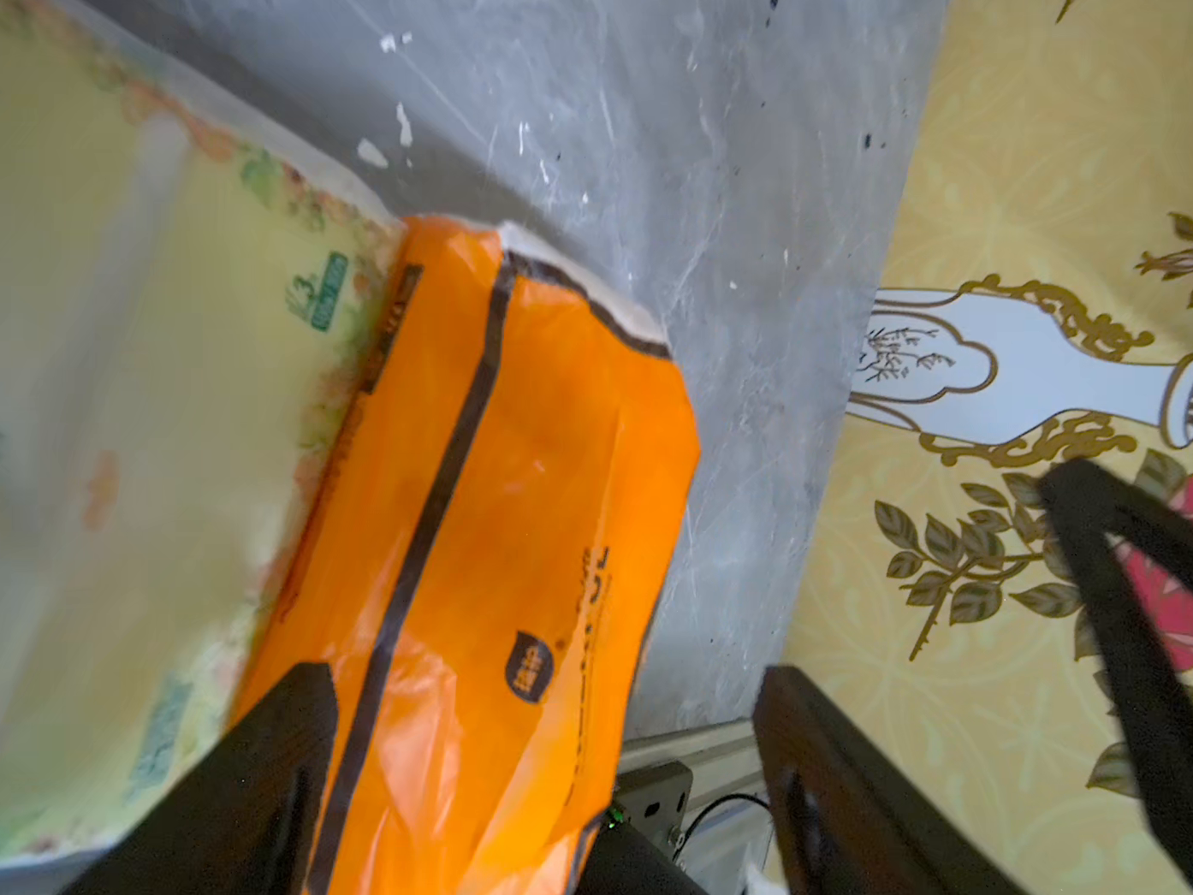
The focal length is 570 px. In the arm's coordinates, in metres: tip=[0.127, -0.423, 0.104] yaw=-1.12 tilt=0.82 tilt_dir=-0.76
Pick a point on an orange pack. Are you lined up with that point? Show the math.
Orange pack: at (491, 453)
Where the gripper would land if lowered straight down: (444, 627)
Error right in the picture ~ 0.013 m
Error up in the picture ~ 0.030 m
Picture right, in the arm's axes = (cos(yaw), sin(yaw)) = (cos(-1.12), sin(-1.12)) = (0.436, -0.900)
Picture up, in the arm's axes = (-sin(yaw), cos(yaw)) = (0.900, 0.436)
Move = error right * picture right + error up * picture up = 0.013 * (0.436, -0.900) + 0.030 * (0.900, 0.436) = (0.033, 0.001) m
Target = tip + move = (0.127, -0.423) + (0.033, 0.001) = (0.160, -0.422) m
Length of the move = sqrt(0.033**2 + 0.001**2) = 0.033 m
Lined up (within 0.02 m)? 0.033 >= 0.02, so no
